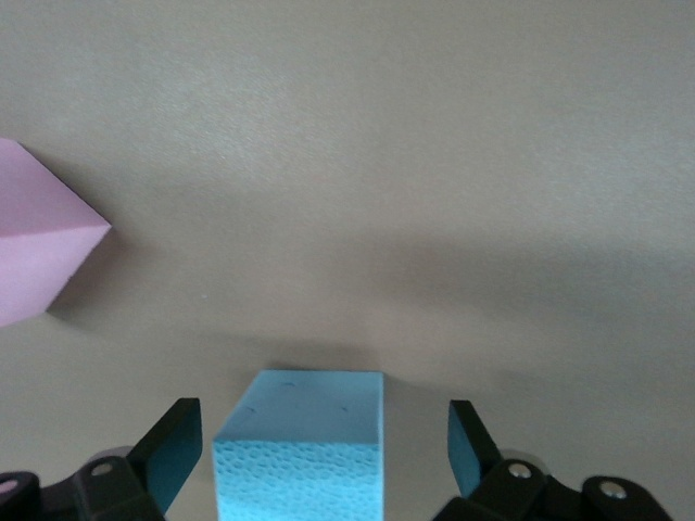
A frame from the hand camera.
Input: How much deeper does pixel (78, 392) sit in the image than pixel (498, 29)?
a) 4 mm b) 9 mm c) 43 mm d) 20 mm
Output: c
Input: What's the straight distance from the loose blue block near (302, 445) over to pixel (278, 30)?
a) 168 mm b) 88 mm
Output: a
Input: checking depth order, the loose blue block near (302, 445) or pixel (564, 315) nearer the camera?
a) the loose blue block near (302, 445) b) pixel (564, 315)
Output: a
